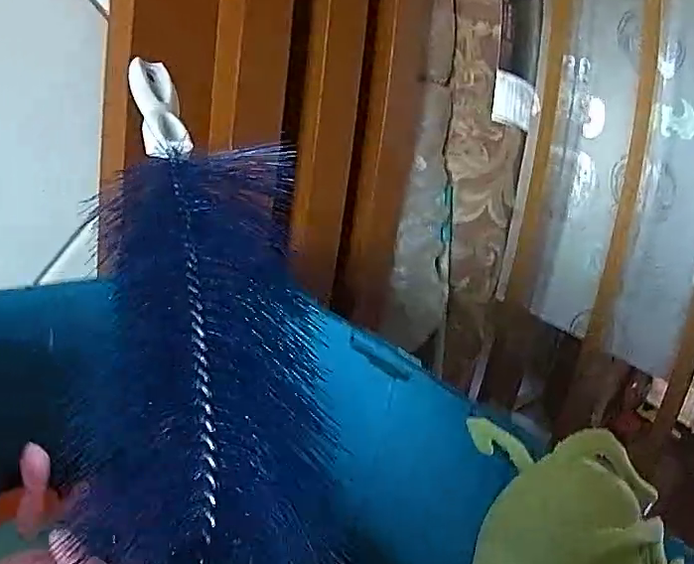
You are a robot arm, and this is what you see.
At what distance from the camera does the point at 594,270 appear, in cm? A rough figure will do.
127

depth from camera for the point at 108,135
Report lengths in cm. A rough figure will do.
67

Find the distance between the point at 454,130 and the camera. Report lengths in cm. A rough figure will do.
109

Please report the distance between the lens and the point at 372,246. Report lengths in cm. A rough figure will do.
98

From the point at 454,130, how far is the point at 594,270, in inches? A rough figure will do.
18

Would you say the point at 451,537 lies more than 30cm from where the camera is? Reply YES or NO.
YES

